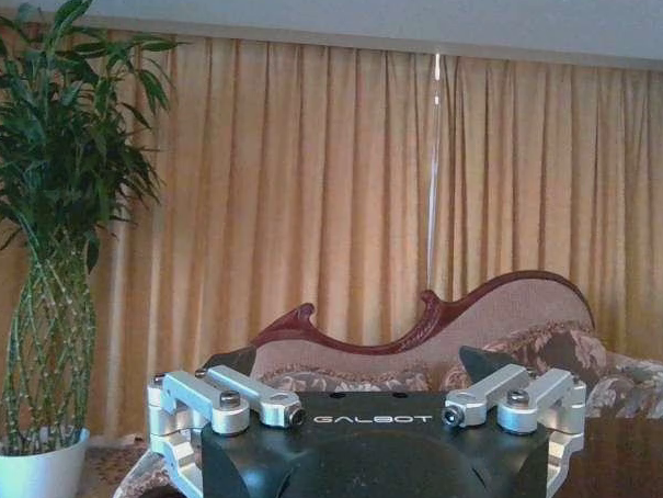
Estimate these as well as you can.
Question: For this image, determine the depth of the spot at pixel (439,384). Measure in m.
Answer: 1.759

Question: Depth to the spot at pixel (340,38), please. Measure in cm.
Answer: 242.8

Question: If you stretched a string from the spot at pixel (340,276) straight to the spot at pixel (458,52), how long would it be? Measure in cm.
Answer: 149.8

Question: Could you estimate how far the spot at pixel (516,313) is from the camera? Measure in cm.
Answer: 192.8

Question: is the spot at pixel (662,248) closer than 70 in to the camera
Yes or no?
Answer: No

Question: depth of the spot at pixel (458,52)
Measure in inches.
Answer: 100.0

